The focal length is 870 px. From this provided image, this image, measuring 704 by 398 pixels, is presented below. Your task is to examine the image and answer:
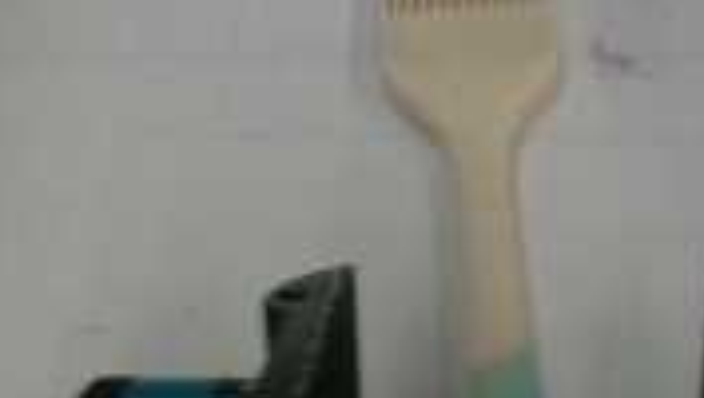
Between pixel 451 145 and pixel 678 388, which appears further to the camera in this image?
pixel 451 145

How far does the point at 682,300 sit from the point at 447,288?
0.036 meters

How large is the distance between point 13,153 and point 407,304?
0.078 metres

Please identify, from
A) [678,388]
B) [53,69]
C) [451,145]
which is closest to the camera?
[678,388]

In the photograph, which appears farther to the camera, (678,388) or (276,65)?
(276,65)

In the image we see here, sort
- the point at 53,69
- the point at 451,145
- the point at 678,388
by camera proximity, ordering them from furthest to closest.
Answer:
1. the point at 53,69
2. the point at 451,145
3. the point at 678,388

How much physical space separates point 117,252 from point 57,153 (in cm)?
2.6

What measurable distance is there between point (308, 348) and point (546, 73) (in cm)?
9.2

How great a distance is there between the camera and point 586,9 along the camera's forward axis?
0.167 metres

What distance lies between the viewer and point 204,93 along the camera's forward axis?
0.166 metres

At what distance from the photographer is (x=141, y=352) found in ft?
0.443

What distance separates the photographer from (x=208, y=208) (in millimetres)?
150

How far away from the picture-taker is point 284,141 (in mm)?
157

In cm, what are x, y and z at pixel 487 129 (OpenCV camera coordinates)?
(2.4, -1.2, 15.0)

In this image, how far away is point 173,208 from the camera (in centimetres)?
15.1

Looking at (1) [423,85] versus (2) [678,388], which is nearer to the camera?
(2) [678,388]

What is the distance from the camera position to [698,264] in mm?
131

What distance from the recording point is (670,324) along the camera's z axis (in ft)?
0.413

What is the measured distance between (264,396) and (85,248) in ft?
0.264

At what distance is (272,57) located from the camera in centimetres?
16.9

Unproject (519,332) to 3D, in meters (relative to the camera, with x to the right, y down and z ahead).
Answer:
(0.025, 0.020, 0.128)

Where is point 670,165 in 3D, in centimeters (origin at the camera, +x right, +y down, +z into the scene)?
(5.4, -0.6, 14.3)

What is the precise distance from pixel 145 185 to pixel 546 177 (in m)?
0.069
